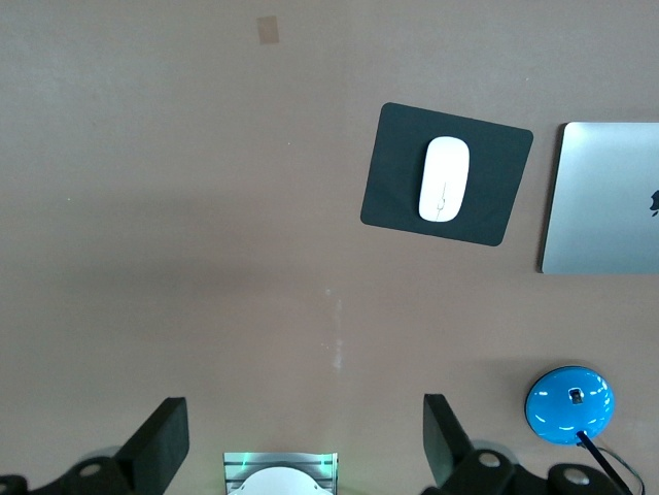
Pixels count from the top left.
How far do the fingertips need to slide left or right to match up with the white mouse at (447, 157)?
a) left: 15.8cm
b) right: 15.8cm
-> b)
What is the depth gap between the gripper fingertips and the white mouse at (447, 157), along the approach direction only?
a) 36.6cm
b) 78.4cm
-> a)
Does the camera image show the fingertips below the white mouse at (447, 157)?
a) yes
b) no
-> a)
